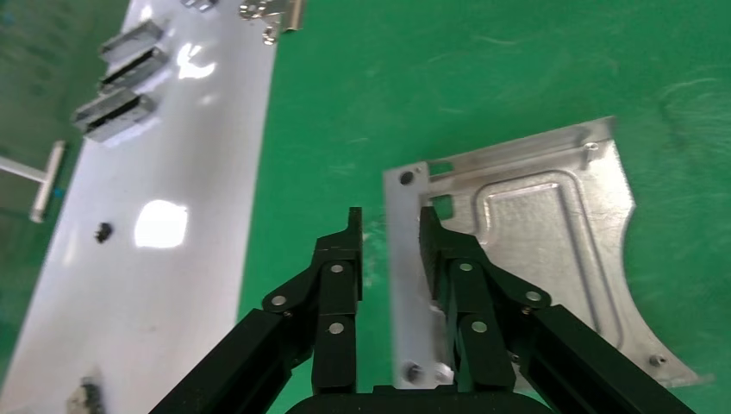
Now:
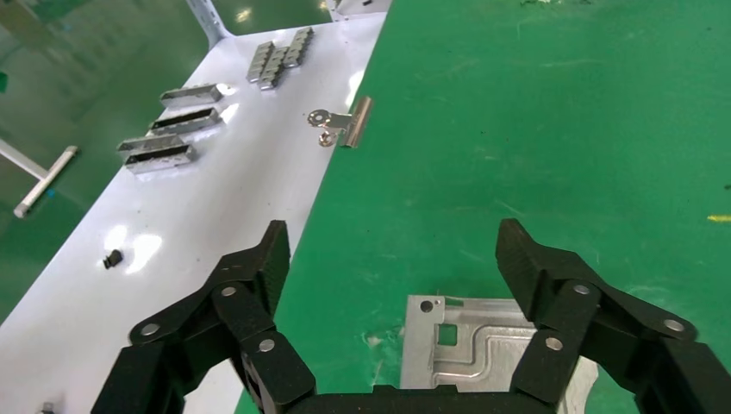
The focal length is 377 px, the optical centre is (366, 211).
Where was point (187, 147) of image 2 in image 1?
[140, 97]
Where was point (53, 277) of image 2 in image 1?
[55, 264]
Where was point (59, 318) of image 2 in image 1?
[72, 301]
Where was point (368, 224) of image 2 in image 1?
[330, 111]
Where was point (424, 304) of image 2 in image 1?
[404, 177]
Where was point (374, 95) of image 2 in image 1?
out of view
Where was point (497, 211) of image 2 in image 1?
[479, 49]
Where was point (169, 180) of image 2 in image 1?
[135, 139]
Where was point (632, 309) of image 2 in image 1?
on the gripper
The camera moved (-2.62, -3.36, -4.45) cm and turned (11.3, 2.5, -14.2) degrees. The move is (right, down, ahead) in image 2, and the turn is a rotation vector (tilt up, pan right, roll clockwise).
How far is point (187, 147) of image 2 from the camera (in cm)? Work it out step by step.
Match in image 1: (140, 97)
Lens distortion: small
Corrected for the turn = (140, 97) rotated by (-11.3, -2.5, 14.2) degrees = (155, 120)
Parallax in x = 155 - 187 = -32 px
Pixels from centre = 155 - 366 = -211 px
Depth = (focal length * move right - pixels from centre * move ahead) / parallax = (377 * (-2.62) - (-211) * (-4.45)) / (-32) = (-987.74 - 938.95) / (-32) = -1926.69 / (-32) = 60.2 cm
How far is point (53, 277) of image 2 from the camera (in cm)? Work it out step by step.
Match in image 1: (55, 264)
Lens distortion: small
Corrected for the turn = (55, 264) rotated by (-11.3, -2.5, 14.2) degrees = (4, 258)
Parallax in x = 4 - 53 = -49 px
Pixels from centre = 4 - 366 = -362 px
Depth = (focal length * move right - pixels from centre * move ahead) / parallax = (377 * (-2.62) - (-362) * (-4.45)) / (-49) = (-987.74 - 1610.9) / (-49) = -2598.64 / (-49) = 53.0 cm
